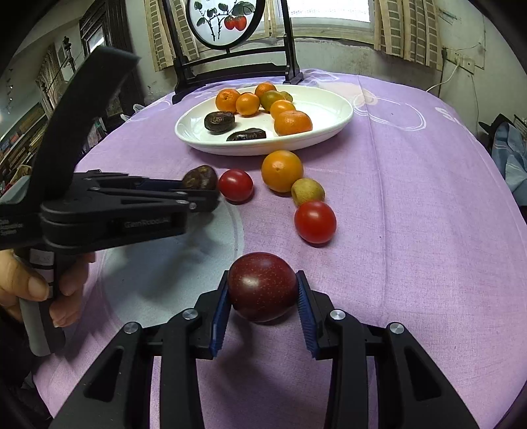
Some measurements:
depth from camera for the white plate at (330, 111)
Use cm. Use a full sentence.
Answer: From where the picture was taken, the white plate at (330, 111) is about 26.5 centimeters away.
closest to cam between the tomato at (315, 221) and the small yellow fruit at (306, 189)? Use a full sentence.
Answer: The tomato at (315, 221) and the small yellow fruit at (306, 189) differ in depth, and the closer of them is the tomato.
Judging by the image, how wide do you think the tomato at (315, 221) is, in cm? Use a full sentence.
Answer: The width across the tomato at (315, 221) works out to 2.9 centimeters.
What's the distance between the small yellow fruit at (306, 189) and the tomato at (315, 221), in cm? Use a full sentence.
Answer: Measured point to point, the small yellow fruit at (306, 189) and the tomato at (315, 221) are 3.2 centimeters apart.
